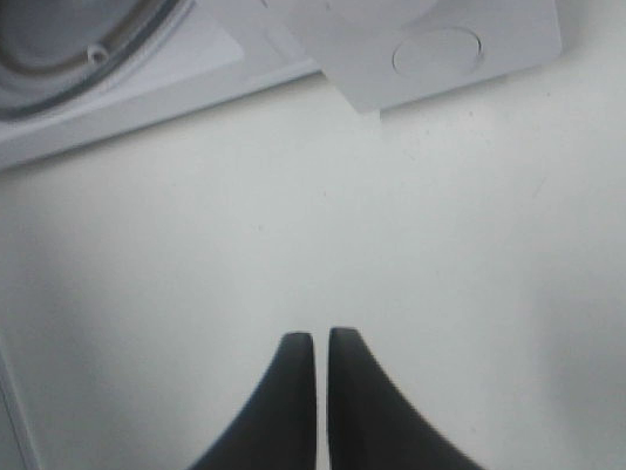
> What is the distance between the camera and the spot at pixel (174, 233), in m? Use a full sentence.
The spot at pixel (174, 233) has a depth from the camera of 0.328 meters.
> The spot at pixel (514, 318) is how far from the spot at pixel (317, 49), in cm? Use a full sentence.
The segment joining the spot at pixel (317, 49) and the spot at pixel (514, 318) has a length of 13.0 centimeters.
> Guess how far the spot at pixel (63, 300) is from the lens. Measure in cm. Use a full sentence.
Seen from the camera, the spot at pixel (63, 300) lies at a depth of 35.5 centimeters.
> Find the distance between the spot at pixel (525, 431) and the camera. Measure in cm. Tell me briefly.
The spot at pixel (525, 431) sits 21.9 centimeters from the camera.
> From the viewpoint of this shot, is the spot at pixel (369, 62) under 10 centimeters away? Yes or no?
no
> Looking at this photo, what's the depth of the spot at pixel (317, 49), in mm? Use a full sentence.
Looking through the camera, the spot at pixel (317, 49) is about 225 millimeters away.
